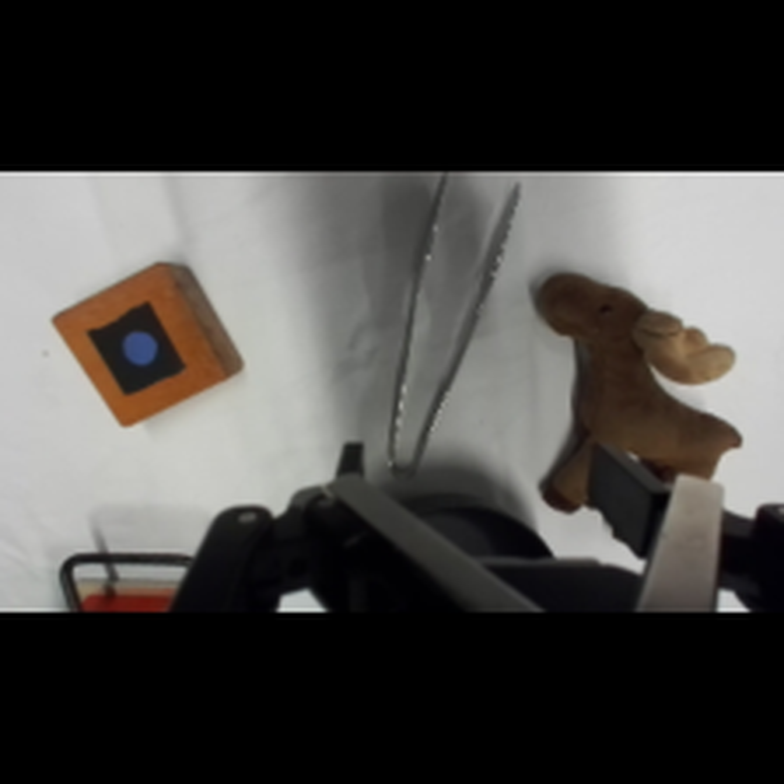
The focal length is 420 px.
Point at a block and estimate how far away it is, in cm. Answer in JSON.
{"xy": [152, 341], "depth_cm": 29.7}
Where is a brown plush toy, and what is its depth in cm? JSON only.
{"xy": [621, 404], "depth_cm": 31.4}
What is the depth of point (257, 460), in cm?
36.1
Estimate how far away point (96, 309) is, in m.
0.290
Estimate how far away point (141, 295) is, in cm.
29.0
